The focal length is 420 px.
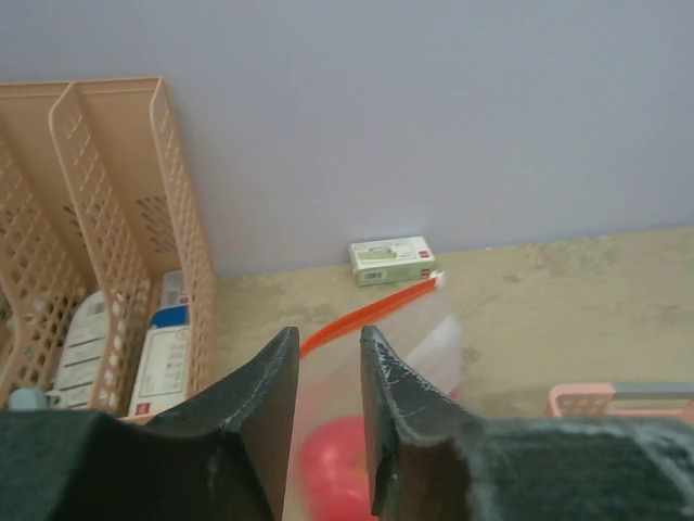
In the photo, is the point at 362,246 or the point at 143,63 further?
the point at 362,246

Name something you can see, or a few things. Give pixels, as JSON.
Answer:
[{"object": "orange zipper", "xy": [369, 315]}]

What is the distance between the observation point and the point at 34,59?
15.66 inches

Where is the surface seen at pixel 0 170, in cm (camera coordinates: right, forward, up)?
(-35.2, 41.6, 9.3)

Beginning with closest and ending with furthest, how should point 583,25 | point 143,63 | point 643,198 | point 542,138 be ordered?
point 143,63
point 583,25
point 542,138
point 643,198

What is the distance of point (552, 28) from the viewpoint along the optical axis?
461mm

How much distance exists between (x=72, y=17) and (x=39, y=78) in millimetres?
72

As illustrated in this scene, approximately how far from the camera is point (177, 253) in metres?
0.560

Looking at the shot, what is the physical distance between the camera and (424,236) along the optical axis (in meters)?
0.624

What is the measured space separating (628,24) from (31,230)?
0.702 meters

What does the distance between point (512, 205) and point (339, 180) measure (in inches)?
10.34

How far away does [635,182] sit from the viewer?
63.2 centimetres

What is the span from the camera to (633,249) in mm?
662

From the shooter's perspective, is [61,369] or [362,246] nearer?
[61,369]

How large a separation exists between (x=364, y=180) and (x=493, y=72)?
19.6cm

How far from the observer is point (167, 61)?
41.8 centimetres

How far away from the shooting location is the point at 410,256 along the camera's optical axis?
0.584 m

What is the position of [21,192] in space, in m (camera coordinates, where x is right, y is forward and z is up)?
(-0.350, 0.440, 0.075)
